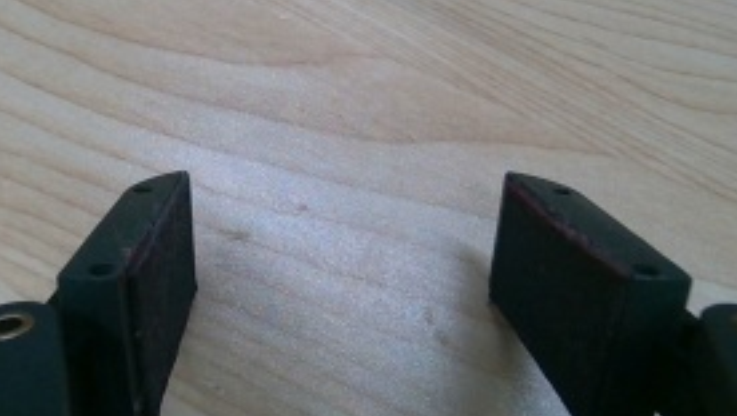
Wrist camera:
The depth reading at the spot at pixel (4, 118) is 12 cm.
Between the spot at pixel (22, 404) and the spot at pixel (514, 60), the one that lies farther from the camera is the spot at pixel (514, 60).
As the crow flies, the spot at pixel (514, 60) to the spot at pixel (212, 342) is 9 cm.
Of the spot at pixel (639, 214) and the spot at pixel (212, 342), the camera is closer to the spot at pixel (212, 342).
